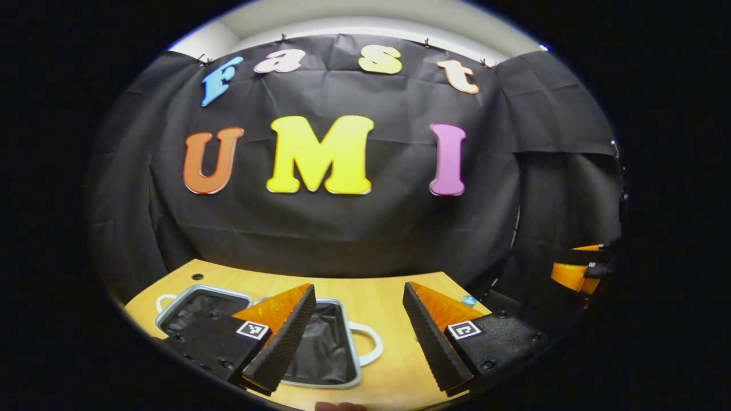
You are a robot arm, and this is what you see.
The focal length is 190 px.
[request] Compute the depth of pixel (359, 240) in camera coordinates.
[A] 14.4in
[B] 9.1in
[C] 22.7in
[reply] [C] 22.7in
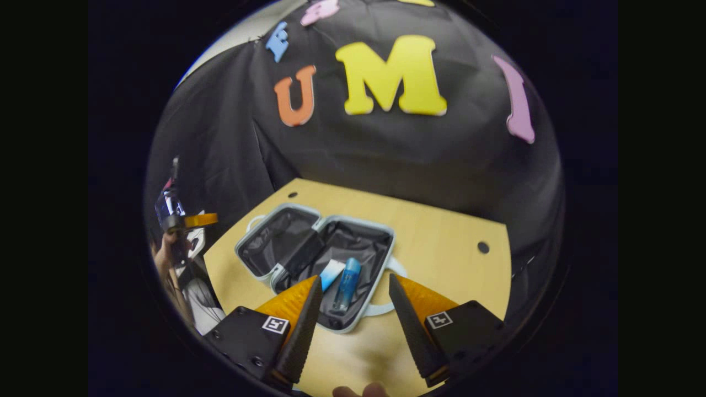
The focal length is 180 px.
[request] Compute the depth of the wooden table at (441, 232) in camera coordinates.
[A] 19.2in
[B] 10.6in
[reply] [A] 19.2in
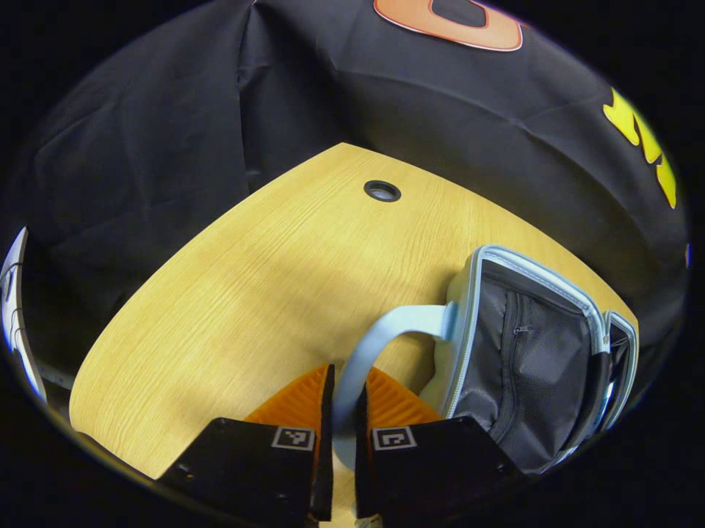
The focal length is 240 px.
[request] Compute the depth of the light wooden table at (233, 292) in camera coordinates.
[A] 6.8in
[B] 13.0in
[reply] [A] 6.8in
